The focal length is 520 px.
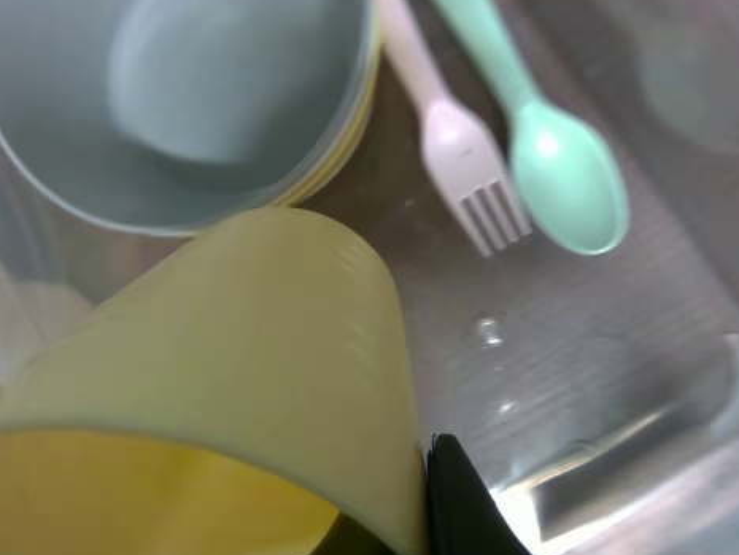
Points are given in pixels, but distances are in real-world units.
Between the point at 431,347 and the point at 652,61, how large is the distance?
13.3 centimetres

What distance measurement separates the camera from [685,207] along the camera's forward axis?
178 mm

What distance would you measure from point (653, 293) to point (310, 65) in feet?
0.502

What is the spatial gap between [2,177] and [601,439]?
0.901ft

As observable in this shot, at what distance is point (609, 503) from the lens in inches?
7.42

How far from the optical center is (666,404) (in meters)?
0.182

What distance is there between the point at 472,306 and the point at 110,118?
0.153m

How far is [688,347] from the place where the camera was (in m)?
0.180

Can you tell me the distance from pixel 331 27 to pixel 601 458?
191 mm

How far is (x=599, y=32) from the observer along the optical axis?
0.182 metres

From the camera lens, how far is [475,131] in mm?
187

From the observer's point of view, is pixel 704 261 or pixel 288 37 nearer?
pixel 704 261

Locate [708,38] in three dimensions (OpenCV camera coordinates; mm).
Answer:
(121, -85, 174)

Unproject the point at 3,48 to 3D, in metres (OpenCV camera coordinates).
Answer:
(-0.116, -0.073, 0.173)

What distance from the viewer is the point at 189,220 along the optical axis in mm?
182

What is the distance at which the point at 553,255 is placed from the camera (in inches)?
7.42

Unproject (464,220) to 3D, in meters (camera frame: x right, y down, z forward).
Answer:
(0.037, -0.022, 0.195)

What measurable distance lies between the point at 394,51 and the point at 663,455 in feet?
0.590

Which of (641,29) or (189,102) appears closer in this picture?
(641,29)

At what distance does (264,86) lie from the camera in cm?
20.1
